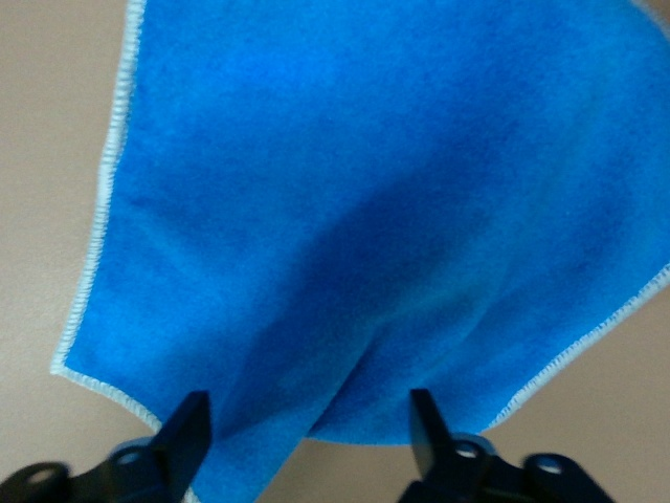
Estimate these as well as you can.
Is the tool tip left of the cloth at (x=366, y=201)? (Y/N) Y
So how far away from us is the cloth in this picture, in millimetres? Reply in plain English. I'd say 154 millimetres.
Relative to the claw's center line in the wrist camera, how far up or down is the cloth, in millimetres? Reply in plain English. Offset is 80 millimetres up.
